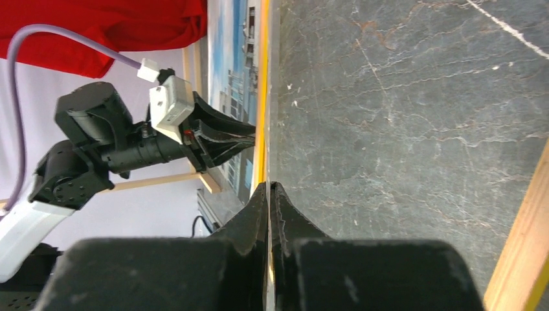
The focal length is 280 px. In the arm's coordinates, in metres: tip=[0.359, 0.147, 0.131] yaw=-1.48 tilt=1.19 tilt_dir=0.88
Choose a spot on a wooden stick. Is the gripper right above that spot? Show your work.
Wooden stick: pixel (519, 280)
Going straight down, the gripper lands at: (414, 165)
Error right in the image ≈ 0.071 m
Error up in the image ≈ -0.053 m
Image right, in the arm's axes = (cos(yaw), sin(yaw)) = (cos(-1.48), sin(-1.48)) = (0.091, -0.996)
Image up, in the arm's axes = (-sin(yaw), cos(yaw)) = (0.996, 0.091)
Move = error right · image right + error up · image up = 0.071 · (0.091, -0.996) + (-0.053) · (0.996, 0.091) = (-0.046, -0.076) m
New position = tip + move = (0.359, 0.147) + (-0.046, -0.076) = (0.313, 0.071) m
Distance to move = √((-0.046)² + (-0.076)²) = 0.089 m
Lined up (within 0.02 m)? 0.089 ≥ 0.02, so no
